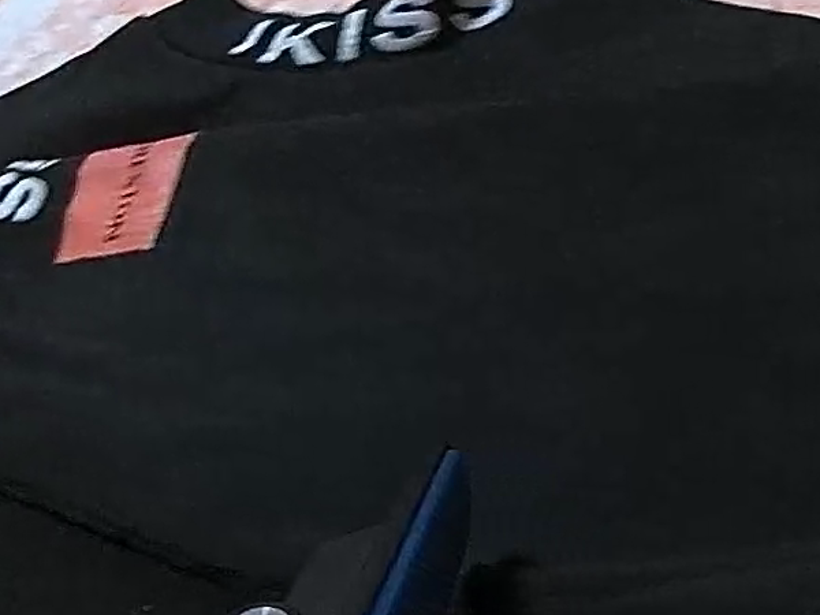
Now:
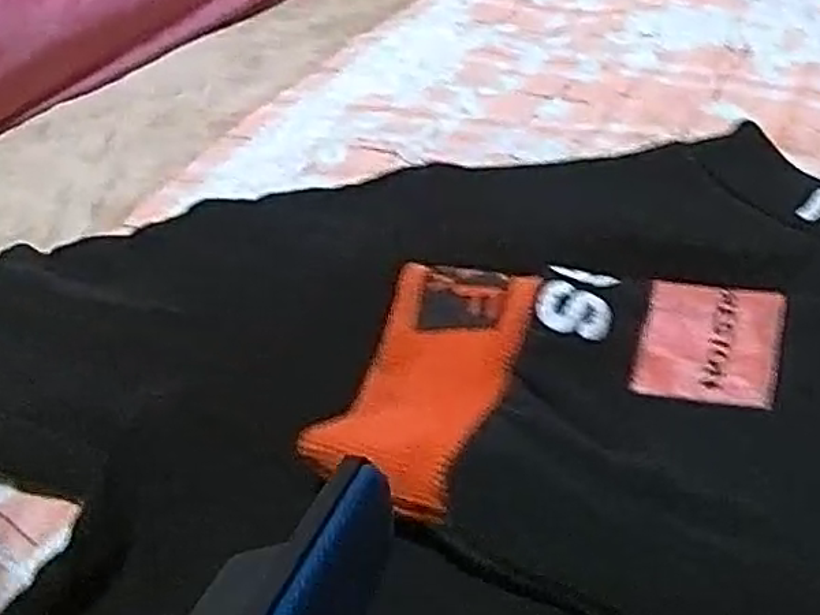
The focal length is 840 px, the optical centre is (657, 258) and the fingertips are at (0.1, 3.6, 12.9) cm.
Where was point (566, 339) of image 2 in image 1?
[3, 225]
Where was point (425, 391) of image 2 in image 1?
out of view
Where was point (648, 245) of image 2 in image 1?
[113, 121]
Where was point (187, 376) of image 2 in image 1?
out of view
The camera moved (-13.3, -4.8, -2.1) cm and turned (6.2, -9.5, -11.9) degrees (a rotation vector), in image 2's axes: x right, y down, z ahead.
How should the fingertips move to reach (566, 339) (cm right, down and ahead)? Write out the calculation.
Same point in image 1: (3, 225)
Lens distortion: too large to triangulate
Depth: about 25.4 cm
Right of the camera = (x - centre x) * depth / focal length = (566 - 657) * 25.4 / 840 = -2.8 cm
Down from the camera = (y - centre y) * depth / focal length = (339 - 258) * 25.4 / 840 = 2.4 cm
Offset = (right, down, depth) - fingertips = (-2.8, 2.4, 25.4) - (0.1, 3.6, 12.9) = (-2.9, -1.2, 12.5) cm
Between the fingers? no
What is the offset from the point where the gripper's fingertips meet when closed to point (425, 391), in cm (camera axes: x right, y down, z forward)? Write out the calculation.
Same point in image 1: out of view, so can't triangulate
Depth: about 24.2 cm
Right of the camera: about -6.9 cm
Down from the camera: about 4.0 cm
Offset = (right, down, depth) - fingertips = (-6.9, 4.0, 24.2) - (0.1, 3.6, 12.9) = (-7.0, 0.4, 11.3) cm
Between the fingers? no
